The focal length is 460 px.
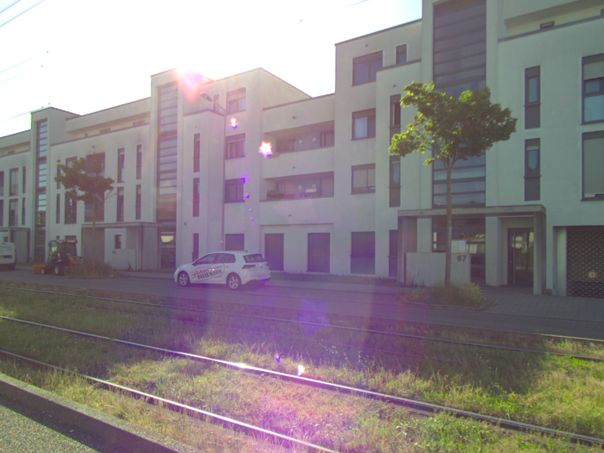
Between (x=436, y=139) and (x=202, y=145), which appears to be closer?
(x=436, y=139)

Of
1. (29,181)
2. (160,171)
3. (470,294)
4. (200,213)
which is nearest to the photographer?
(470,294)

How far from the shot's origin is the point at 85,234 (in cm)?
2908

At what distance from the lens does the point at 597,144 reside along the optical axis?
59.8 ft

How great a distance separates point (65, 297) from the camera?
12084mm

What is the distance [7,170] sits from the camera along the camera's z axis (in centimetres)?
4052

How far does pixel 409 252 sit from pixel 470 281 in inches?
174

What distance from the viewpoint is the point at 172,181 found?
105ft

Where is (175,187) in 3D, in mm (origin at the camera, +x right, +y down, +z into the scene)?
(-8249, -2498, 29170)

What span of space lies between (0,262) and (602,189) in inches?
1254

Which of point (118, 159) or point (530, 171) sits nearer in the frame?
point (530, 171)

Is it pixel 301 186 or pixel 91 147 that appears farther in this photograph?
pixel 91 147

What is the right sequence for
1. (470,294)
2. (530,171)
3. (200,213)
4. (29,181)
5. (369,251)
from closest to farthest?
(470,294)
(530,171)
(369,251)
(200,213)
(29,181)

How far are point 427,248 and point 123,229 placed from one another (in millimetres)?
21391

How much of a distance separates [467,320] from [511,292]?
21.5 ft

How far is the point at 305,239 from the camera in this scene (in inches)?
1043

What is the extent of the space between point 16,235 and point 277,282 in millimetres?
26777

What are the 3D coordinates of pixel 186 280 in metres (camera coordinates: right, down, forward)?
(-4.77, 2.13, 18.25)

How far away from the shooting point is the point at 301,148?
93.3 ft

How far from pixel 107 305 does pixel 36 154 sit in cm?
3469

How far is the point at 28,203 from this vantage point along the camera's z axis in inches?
1510

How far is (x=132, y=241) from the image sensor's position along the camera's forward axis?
106 ft

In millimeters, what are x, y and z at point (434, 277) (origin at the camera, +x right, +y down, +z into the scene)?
(4861, 1842, 17544)
